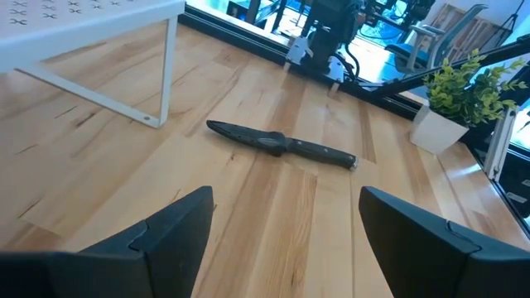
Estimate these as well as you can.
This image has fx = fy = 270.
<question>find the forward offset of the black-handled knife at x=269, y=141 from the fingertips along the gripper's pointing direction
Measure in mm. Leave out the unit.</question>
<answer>211</answer>
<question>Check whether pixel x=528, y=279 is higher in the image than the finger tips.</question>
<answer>no</answer>
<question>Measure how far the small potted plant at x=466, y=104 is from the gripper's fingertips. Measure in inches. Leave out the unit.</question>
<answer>17</answer>
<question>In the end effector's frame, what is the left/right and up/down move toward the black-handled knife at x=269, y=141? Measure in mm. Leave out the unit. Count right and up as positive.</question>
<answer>-8, -43</answer>
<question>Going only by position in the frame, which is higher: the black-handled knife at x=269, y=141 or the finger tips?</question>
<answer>the black-handled knife at x=269, y=141</answer>
